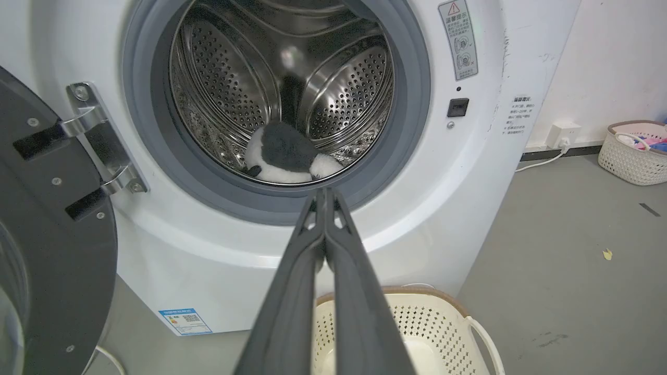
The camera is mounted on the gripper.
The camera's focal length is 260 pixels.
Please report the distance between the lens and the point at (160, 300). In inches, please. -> The point at (160, 300) sits about 17.7 inches away.
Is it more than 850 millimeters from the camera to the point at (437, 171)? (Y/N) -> N
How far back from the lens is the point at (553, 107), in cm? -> I'd estimate 87.6 centimeters.
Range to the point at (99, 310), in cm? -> Around 29.4 centimeters.
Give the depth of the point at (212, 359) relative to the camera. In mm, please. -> About 521 millimeters.
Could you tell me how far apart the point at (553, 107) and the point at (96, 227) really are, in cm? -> roughly 126.4 centimeters
